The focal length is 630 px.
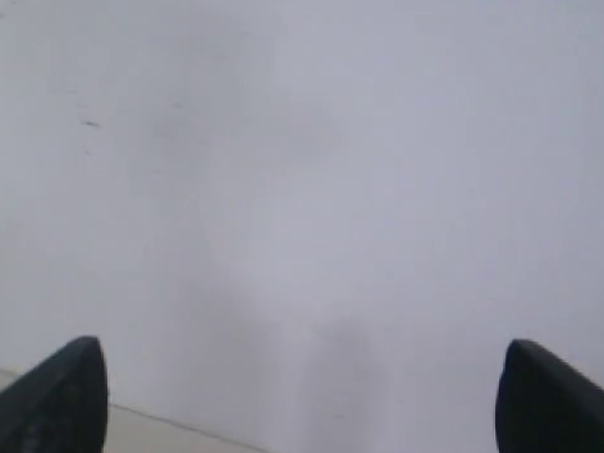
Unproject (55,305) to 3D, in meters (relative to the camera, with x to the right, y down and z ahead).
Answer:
(-0.269, 0.086, 0.700)

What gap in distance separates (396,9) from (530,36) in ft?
0.308

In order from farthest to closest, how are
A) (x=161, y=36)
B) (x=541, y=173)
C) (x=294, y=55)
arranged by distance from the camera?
(x=161, y=36) → (x=294, y=55) → (x=541, y=173)

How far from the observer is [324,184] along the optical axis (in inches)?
20.74

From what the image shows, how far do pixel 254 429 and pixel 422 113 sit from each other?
37.4 cm

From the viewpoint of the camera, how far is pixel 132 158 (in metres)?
0.592

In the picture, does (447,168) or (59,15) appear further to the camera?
(59,15)

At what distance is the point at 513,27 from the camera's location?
0.419m

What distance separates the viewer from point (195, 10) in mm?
512

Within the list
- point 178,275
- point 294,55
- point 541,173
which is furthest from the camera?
point 178,275

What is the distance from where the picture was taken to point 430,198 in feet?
1.621

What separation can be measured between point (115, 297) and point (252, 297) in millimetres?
161

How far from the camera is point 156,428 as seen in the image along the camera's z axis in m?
0.690

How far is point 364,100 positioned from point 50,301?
429 millimetres

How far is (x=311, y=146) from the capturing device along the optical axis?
517 mm

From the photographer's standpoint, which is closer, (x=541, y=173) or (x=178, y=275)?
(x=541, y=173)

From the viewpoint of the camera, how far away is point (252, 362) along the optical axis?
2.050ft

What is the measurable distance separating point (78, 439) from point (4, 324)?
0.714m

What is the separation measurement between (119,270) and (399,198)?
1.011ft

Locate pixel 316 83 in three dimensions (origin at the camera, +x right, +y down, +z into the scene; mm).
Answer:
(12, -112, 494)

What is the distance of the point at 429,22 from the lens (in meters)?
0.441

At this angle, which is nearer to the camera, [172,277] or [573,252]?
[573,252]

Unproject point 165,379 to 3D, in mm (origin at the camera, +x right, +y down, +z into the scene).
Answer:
(-144, 162, 677)
